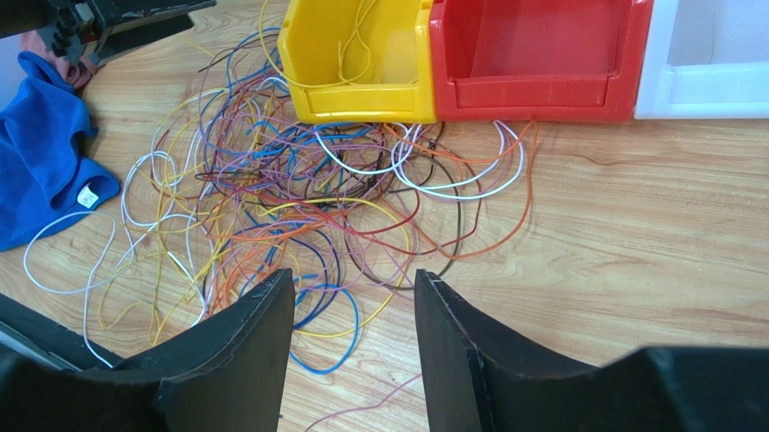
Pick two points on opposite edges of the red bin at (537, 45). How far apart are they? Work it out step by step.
Actual span ≈ 12.0 cm
Opposite edges: (431, 53), (644, 53)
Apparent span = 644 − 431 = 213 px
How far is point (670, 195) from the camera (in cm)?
26.6
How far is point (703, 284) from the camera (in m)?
0.247
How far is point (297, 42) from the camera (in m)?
0.345
